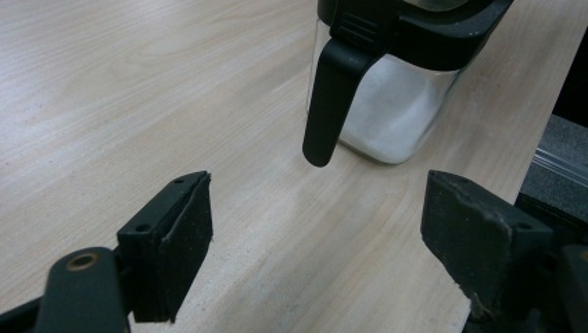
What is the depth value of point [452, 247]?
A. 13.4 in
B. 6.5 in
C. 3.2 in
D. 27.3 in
C
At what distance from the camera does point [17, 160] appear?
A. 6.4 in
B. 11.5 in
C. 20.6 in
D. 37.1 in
A
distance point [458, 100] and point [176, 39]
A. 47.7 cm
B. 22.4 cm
B
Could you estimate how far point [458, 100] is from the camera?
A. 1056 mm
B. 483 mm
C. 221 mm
C
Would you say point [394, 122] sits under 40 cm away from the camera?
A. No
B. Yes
B
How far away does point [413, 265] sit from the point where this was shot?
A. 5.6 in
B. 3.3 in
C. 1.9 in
A
